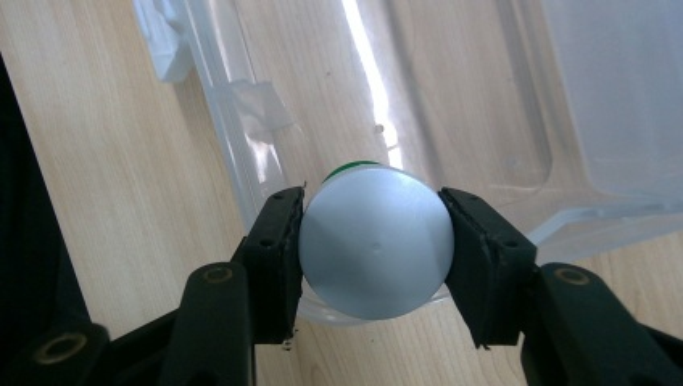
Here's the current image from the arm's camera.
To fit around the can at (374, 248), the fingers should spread 38 millimetres.
